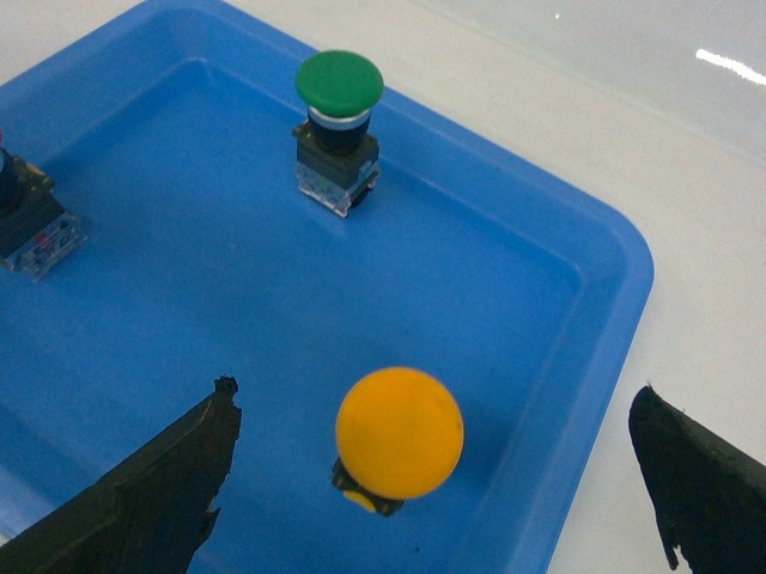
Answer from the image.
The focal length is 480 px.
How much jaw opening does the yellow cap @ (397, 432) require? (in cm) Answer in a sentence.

The true width of the yellow cap @ (397, 432) is 3.7 centimetres.

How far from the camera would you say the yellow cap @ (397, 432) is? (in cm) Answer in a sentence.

From where the picture was taken, the yellow cap @ (397, 432) is about 13.7 centimetres away.

